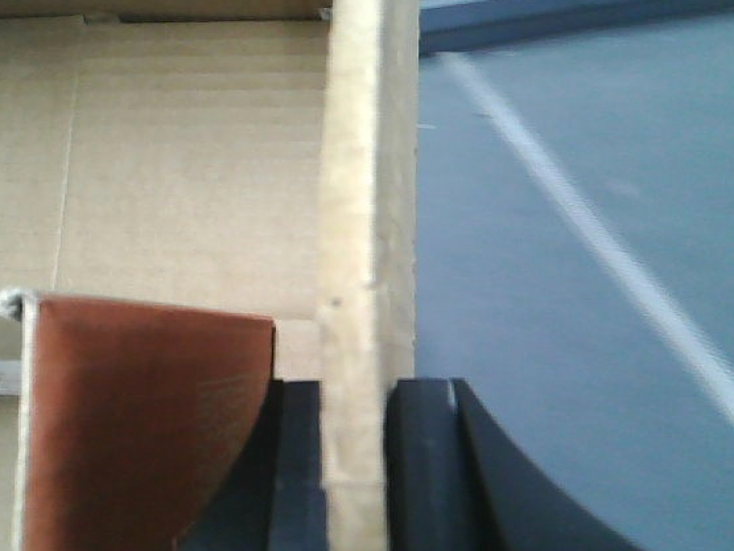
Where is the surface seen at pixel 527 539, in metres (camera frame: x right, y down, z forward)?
(0.016, 0.027, 0.069)

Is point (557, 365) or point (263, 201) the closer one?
point (263, 201)

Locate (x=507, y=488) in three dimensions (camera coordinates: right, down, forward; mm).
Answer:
(17, 25, 80)

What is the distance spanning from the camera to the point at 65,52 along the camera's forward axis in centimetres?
30.7

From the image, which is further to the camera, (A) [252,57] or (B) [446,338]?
(B) [446,338]

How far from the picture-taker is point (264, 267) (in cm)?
28.9

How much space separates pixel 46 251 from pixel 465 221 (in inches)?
20.29

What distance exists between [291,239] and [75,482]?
0.630 ft

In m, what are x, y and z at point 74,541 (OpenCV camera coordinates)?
(-0.049, 0.044, 0.112)

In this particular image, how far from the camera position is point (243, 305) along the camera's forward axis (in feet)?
0.942

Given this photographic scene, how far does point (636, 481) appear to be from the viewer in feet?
1.694

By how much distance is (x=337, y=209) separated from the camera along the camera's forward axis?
0.087 metres

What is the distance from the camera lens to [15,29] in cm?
30.6

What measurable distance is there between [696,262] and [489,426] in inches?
26.81

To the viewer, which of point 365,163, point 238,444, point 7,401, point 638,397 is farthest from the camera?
point 638,397

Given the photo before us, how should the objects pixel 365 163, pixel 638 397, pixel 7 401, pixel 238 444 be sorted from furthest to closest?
pixel 638 397, pixel 7 401, pixel 238 444, pixel 365 163

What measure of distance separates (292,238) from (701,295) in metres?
0.514

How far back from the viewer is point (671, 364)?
59.1cm

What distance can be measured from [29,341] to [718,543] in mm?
516

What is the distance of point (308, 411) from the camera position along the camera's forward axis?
95 mm

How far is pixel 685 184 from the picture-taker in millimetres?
782

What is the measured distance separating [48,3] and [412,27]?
0.228m

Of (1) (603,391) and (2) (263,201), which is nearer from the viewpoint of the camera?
(2) (263,201)
